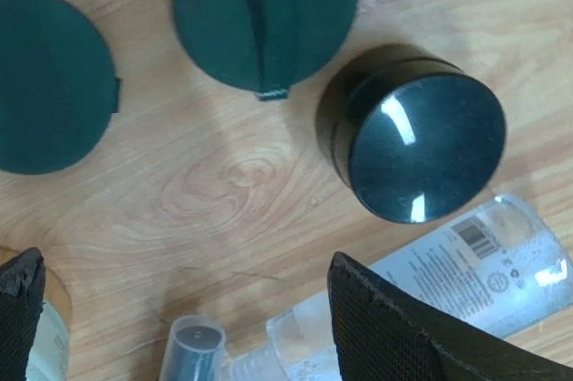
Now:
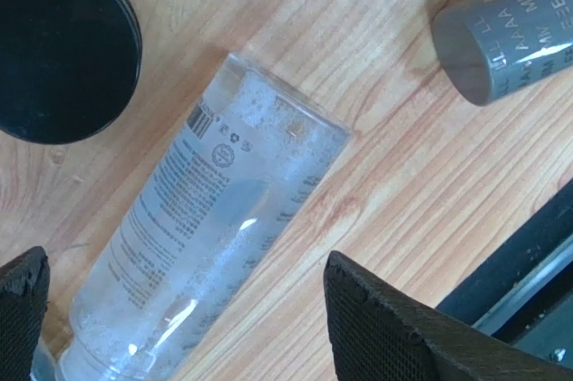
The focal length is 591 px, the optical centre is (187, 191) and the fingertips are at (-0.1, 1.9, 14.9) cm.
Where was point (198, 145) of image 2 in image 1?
[476, 263]
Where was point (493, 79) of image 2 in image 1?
out of view
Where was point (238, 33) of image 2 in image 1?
[501, 174]
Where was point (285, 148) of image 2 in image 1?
[544, 297]
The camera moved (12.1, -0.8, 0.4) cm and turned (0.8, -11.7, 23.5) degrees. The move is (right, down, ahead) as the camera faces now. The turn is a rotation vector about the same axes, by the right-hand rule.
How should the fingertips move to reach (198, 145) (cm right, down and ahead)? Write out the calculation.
Match in image 1: (476, 263)
Lens distortion: small
Corrected for the turn = (476, 263) rotated by (-0.8, 11.7, -23.5) degrees = (649, 117)
Disparity in x = 649 - 198 = 451 px
Pixels from centre = 649 - 187 = 462 px
Depth = (focal length * move right - pixels from centre * move ahead) / disparity = (591 * 12.1 - 462 * 0.4) / 451 = (7151.1 - 184.8) / 451 = 6966.3 / 451 = 15.4 cm
Right of the camera = (x - centre x) * depth / focal length = (198 - 187) * 15.4 / 591 = 0.3 cm
Down from the camera = (y - centre y) * depth / focal length = (145 - 191) * 15.4 / 591 = -1.2 cm
From the fingertips = (right, down, depth) - fingertips = (0.3, -1.2, 15.4) - (-0.1, 1.9, 14.9) = (0.4, -3.1, 0.5) cm
Between the fingers? no
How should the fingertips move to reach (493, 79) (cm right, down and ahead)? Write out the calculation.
Match in image 1: out of view, so can't triangulate
Estimated depth ~ 15.4 cm
Right of the camera ~ 8.1 cm
Down from the camera ~ -3.0 cm
From the fingertips = (right, down, depth) - fingertips = (8.1, -3.0, 15.4) - (-0.1, 1.9, 14.9) = (8.2, -4.9, 0.5) cm
Between the fingers? no
